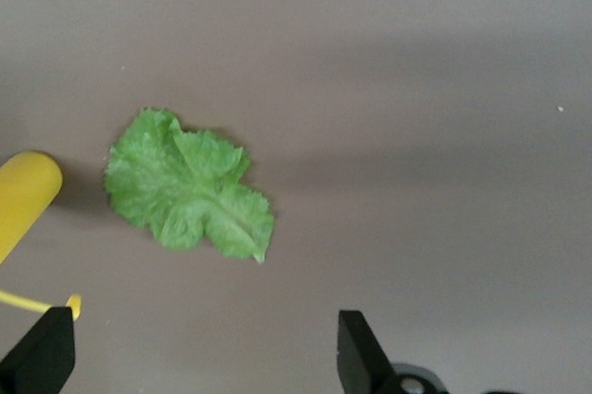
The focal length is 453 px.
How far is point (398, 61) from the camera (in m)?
0.360
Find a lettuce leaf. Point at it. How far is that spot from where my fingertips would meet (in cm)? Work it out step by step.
Where the fingertips would meet: pixel (210, 320), depth ≈ 16.4 cm
Lettuce leaf: pixel (190, 198), depth ≈ 38.3 cm
Ahead = object depth - fingertip depth = 38.3 - 16.4 = 21.9 cm
Right of the fingertips ≈ -3.1 cm
Down from the fingertips ≈ -2.3 cm
Distance = √(ahead² + right² + down²) = √(21.9² + (-3.1)² + (-2.3)²) = 22.2 cm
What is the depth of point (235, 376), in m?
0.479
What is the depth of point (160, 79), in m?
0.361
